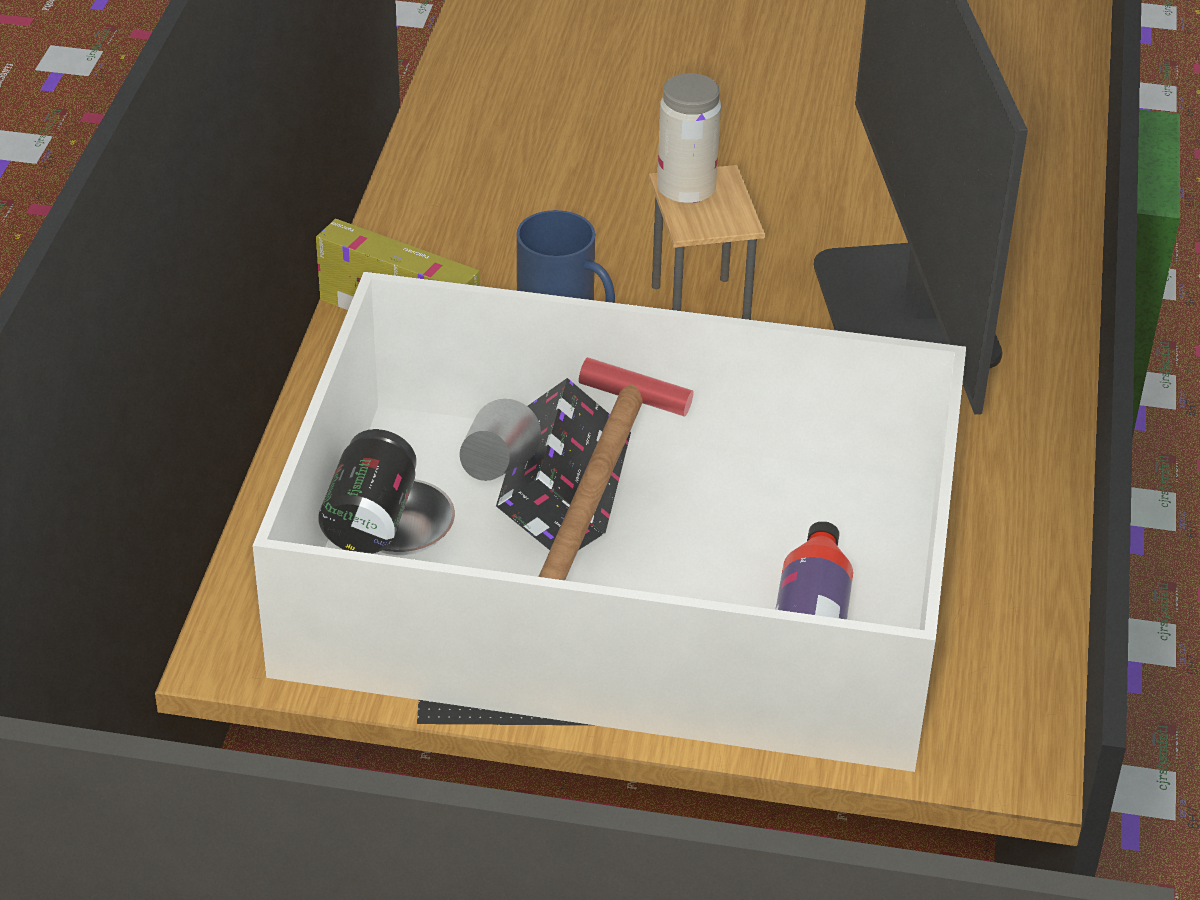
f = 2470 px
**Range to the hammer @ (608, 449), in centimeters?**
237 centimetres or so.

**Is the separation between the cup @ (500, 439) and the camera under 100 centimetres?**
No.

**Pick the nearer of pixel (558, 436) and pixel (226, 492).**
That would be pixel (558, 436).

**Estimate depth: the jar @ (689, 138). (in centimeters)**
It's 254 centimetres away.

**Measured from the camera, is pixel (673, 690) farther than the mug @ (559, 256)?**
No.

**For this image, determine the depth of pixel (38, 111). (in centimeters)**
Maybe 459 centimetres.

